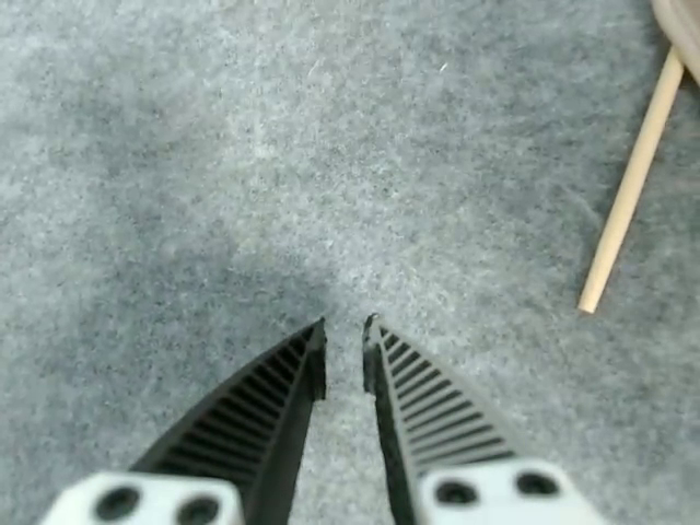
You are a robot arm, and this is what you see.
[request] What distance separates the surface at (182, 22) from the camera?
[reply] 18.0cm.
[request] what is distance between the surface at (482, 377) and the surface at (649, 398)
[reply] 4.4cm.
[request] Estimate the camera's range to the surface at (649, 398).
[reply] 13.5cm.
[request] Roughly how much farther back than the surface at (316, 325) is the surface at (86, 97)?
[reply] 5.5cm.
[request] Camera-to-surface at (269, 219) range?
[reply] 16.3cm.
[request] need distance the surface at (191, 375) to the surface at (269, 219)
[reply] 5.7cm.
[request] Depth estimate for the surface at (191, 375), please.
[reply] 16.1cm.
